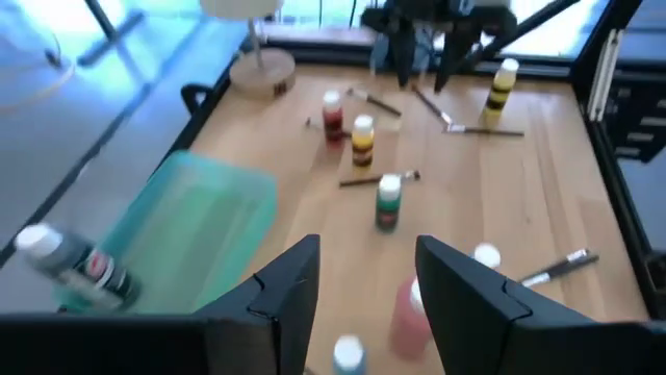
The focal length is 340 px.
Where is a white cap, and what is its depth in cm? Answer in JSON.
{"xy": [37, 240], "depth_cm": 33.5}
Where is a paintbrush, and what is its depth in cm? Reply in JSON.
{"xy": [412, 175], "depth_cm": 56.1}
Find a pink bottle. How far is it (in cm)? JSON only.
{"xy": [410, 338], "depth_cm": 32.0}
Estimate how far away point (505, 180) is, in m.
0.544
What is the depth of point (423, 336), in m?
0.302
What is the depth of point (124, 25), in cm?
274.2
